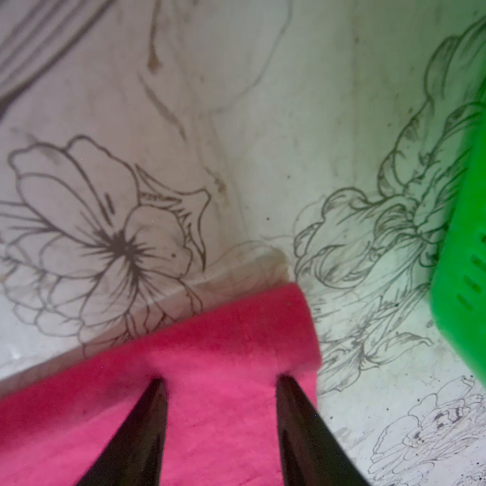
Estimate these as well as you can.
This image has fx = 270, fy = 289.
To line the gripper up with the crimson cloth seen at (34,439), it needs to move 5.5 centimetres to the left.
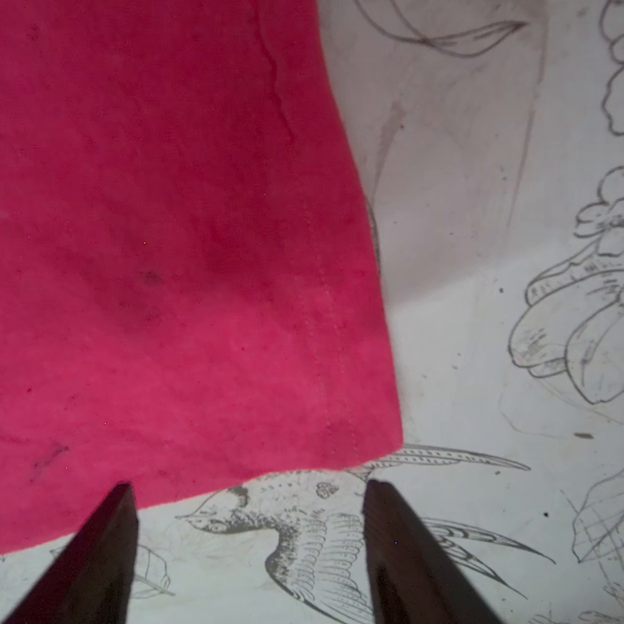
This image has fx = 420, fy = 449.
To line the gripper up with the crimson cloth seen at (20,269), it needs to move 6.2 centimetres to the left.
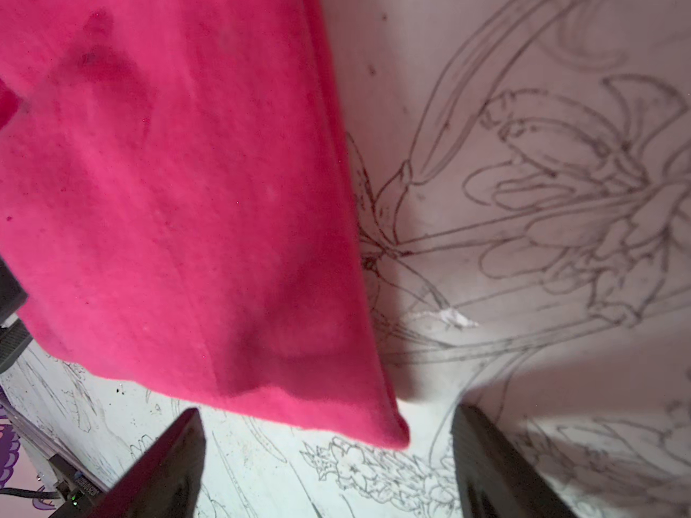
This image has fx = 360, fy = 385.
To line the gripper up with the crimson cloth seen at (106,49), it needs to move 5.7 centimetres to the left.
